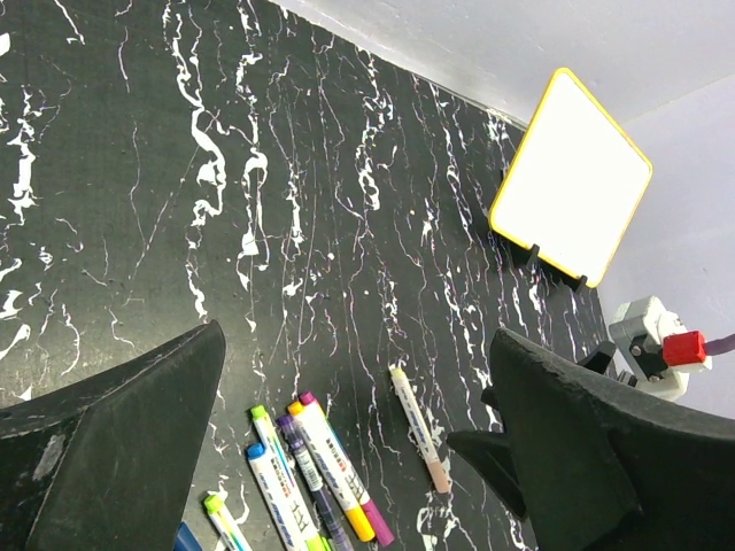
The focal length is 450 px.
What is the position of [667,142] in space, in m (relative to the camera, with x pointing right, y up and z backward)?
(0.531, 0.234, -0.765)

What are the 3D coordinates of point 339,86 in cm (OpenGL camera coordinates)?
(-2.1, 20.0, -46.8)

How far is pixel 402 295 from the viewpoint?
0.45 m

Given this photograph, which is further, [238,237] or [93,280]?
[238,237]

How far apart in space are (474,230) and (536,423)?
1.598ft

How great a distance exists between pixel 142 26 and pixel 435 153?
34.3 cm

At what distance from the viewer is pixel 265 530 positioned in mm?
302

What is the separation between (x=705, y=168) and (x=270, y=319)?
0.76 m

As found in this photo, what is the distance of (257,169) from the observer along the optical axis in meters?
0.37

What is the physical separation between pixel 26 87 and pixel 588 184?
0.63m

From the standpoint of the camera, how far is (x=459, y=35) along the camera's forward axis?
55.0 centimetres

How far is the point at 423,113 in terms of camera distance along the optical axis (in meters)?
0.56

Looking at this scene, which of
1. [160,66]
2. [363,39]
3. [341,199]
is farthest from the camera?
[363,39]

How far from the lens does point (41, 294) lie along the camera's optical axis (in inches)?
9.89

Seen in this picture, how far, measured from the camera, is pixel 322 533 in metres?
0.33

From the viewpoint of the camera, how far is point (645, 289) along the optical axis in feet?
2.54

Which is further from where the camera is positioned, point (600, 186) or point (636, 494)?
point (600, 186)
